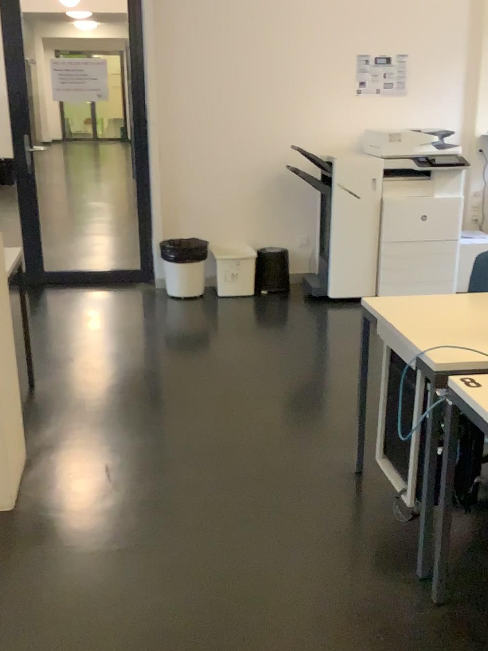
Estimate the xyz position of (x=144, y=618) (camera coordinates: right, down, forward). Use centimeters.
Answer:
(-29, 86, 235)

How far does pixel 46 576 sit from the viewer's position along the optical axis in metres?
2.56

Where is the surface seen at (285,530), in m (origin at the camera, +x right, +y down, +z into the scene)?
(0.15, 0.73, 2.83)

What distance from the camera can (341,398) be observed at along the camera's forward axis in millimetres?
4124

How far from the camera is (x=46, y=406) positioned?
12.9 feet

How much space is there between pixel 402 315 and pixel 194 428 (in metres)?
1.28

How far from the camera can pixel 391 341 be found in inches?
104

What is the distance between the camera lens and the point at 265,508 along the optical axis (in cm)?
299

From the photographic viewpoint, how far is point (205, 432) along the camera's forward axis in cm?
366

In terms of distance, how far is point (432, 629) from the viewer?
229cm

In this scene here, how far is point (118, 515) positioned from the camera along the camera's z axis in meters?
2.93

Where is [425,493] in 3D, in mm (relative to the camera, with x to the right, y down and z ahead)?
(552, 509, 2434)

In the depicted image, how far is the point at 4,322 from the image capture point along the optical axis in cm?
284
